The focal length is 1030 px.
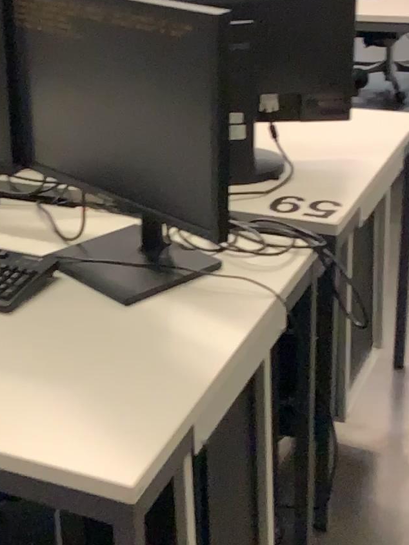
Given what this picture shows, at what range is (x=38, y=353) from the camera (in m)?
1.55

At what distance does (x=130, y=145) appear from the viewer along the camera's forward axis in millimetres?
1680

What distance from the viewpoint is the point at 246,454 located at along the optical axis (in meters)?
2.11

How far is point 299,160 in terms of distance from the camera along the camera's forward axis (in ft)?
7.59

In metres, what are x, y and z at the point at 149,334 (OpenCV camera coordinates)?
(-0.09, 0.10, 1.60)

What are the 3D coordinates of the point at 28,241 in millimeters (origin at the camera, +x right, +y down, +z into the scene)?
(-332, -57, 1920)

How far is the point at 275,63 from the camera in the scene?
2233mm

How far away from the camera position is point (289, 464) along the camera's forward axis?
2367mm

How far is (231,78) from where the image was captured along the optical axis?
2232 millimetres

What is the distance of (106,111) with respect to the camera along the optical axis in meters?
1.70

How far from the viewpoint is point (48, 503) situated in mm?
1327

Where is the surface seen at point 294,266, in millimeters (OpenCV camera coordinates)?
(157, -12, 1818)
